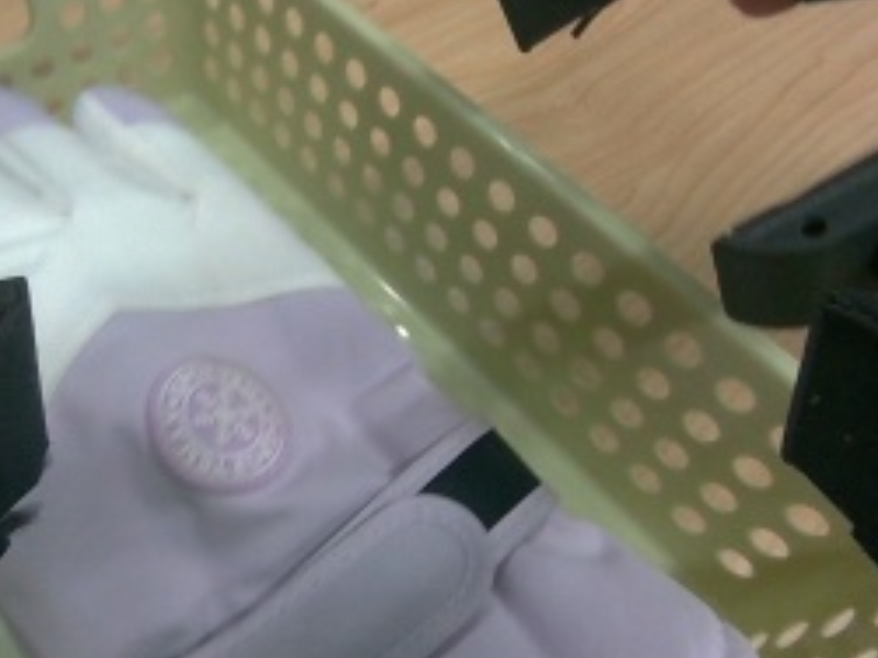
### How wide does the round emblem measure? Answer in millimeters.
27

### Between the round emblem near x=215, y=418 and the glove near x=299, y=540, what's the distance? Answer in millimeters.
29

### Find the depth of the glove. Answer in millimeters.
144

